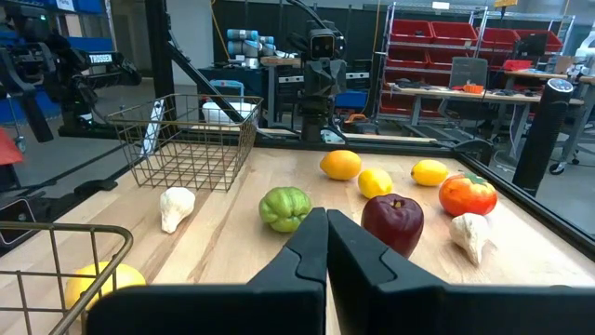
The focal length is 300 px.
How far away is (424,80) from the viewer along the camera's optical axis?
3841 millimetres

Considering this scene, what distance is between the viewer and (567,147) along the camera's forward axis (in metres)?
3.154

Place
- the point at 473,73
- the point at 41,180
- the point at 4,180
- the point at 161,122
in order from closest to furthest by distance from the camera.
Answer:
the point at 161,122, the point at 4,180, the point at 41,180, the point at 473,73

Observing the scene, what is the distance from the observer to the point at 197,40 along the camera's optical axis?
3989mm

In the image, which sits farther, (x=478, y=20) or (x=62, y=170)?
(x=478, y=20)

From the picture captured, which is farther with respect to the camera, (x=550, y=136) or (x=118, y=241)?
(x=550, y=136)

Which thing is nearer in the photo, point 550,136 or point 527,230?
point 527,230

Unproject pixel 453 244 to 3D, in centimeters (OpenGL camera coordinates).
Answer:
(21.0, -10.4, -41.2)

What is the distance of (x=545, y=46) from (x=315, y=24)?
430.7 cm

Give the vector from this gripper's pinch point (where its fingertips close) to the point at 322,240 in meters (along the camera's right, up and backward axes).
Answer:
(-0.005, 0.000, 0.031)

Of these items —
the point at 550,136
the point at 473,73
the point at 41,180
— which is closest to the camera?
the point at 550,136

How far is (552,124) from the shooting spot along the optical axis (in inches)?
67.22

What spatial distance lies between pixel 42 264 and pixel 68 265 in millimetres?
30

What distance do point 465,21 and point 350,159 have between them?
4.069m

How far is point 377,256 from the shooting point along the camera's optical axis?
0.070 m

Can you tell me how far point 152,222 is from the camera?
42.1 centimetres

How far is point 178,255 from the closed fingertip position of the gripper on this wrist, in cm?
30.6

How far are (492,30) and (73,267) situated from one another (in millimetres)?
4619

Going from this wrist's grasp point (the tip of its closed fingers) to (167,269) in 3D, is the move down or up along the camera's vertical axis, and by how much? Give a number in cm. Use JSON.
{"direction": "down", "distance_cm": 9.4}

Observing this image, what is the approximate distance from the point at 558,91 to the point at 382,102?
2.312 meters

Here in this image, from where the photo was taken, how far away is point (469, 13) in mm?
3624

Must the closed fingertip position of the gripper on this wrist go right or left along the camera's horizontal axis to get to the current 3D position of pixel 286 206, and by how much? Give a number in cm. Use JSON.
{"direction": "left", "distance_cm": 2.8}

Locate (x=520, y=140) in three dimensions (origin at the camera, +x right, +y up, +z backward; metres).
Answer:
(2.608, 0.332, -3.535)

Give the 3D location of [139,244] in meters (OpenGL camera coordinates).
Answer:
(-0.202, -0.095, -0.375)

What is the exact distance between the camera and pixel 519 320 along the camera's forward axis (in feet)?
0.119

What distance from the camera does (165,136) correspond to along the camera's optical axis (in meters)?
0.750

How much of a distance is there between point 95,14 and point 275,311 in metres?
5.039
